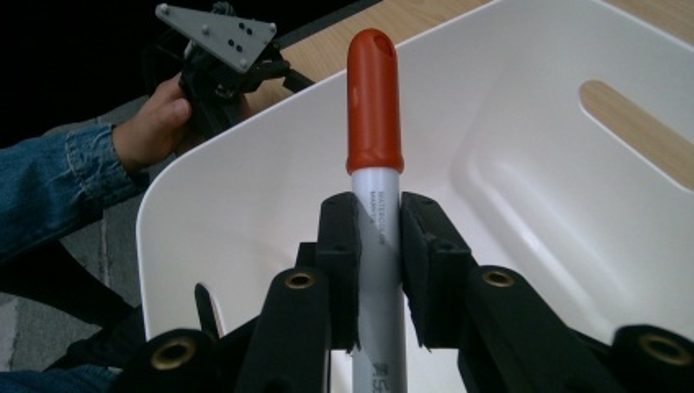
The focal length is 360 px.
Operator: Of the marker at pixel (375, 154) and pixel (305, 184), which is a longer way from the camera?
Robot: pixel (305, 184)
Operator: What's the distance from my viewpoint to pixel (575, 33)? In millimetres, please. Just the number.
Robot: 190
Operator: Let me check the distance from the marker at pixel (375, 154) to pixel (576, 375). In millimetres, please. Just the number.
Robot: 65
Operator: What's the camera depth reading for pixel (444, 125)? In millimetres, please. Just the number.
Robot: 257
